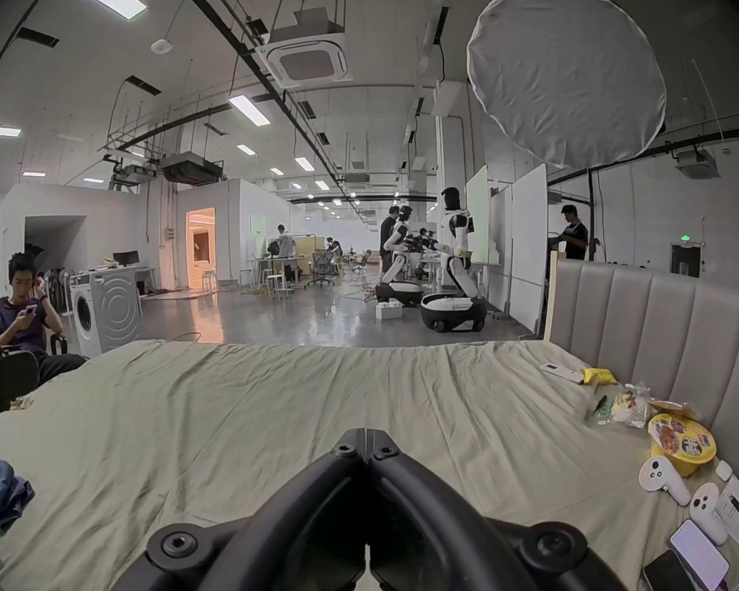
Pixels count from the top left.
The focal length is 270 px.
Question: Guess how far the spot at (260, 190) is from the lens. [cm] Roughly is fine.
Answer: Seen from the camera, the spot at (260, 190) lies at a depth of 715 cm.

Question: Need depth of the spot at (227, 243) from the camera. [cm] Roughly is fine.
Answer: The distance from the camera to the spot at (227, 243) is 651 cm.

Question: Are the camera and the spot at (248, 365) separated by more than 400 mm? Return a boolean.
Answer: True

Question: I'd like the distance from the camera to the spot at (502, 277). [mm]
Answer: The spot at (502, 277) lies at roughly 3506 mm from the camera.

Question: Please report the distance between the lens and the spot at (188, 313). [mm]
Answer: Measured from the camera, the spot at (188, 313) is 4041 mm away.

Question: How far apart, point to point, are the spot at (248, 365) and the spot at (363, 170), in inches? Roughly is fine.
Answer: A straight line from the spot at (248, 365) to the spot at (363, 170) would be 310 in long.

